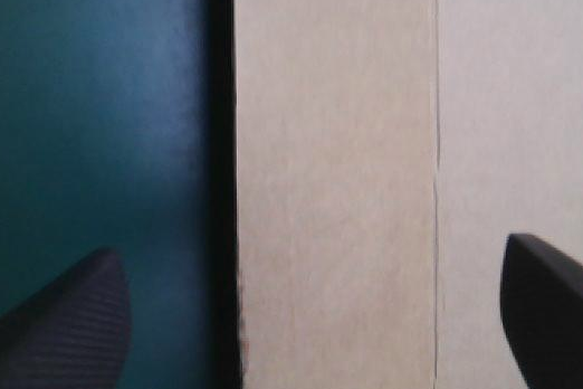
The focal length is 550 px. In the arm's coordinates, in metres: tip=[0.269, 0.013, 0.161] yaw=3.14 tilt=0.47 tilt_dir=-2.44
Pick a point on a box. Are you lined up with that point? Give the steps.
Box: pixel (335, 177)
Where the gripper would land: (221, 208)
Offset right in the image ≈ 0.047 m
Offset up in the image ≈ 0.008 m
Image right, in the arm's axes = (cos(yaw), sin(yaw)) = (cos(3.14), sin(3.14)) = (-1.000, 0.002)
Image up, in the arm's axes = (-sin(yaw), cos(yaw)) = (-0.002, -1.000)
Move = offset right × image right + offset up × image up = 0.047 × (-1.000, 0.002) + 0.008 × (-0.002, -1.000) = (-0.047, -0.008) m
New position = tip + move = (0.269, 0.013) + (-0.047, -0.008) = (0.222, 0.005) m
Length of the move = √((-0.047)² + (-0.008)²) = 0.048 m
Lined up (within 0.02 m)? 0.048 ≥ 0.02, so no
